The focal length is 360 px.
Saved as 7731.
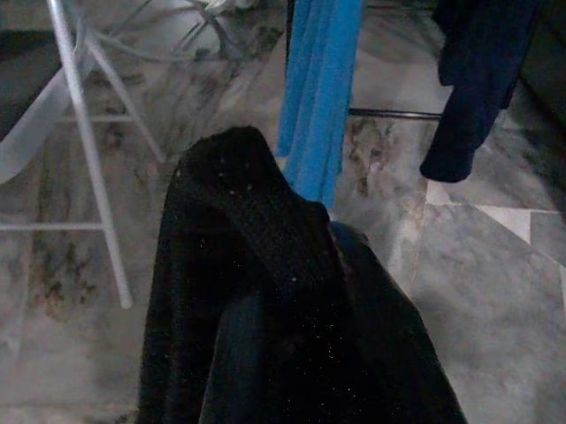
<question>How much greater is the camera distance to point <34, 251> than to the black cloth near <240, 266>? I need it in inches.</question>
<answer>28.5 inches</answer>
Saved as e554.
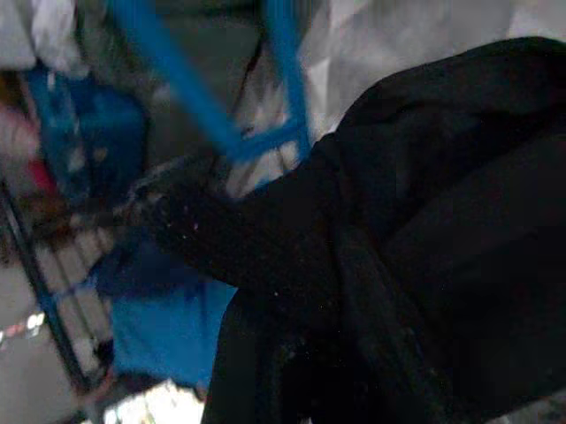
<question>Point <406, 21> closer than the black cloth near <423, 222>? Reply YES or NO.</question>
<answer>NO</answer>
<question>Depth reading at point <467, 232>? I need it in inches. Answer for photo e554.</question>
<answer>4.0 inches</answer>
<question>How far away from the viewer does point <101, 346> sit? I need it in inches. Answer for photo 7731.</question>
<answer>26.8 inches</answer>
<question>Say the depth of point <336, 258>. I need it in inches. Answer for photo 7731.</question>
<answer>2.5 inches</answer>
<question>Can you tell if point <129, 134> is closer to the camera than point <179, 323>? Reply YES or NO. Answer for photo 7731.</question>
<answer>NO</answer>
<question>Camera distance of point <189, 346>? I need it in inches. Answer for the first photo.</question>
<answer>2.9 inches</answer>
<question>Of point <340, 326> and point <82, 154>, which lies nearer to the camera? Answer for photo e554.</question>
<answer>Point <340, 326></answer>
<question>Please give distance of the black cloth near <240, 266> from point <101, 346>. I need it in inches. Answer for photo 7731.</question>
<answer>29.2 inches</answer>
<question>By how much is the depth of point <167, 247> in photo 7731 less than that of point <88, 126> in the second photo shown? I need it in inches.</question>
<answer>35.8 inches</answer>
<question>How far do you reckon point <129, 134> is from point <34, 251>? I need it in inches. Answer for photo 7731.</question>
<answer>15.2 inches</answer>
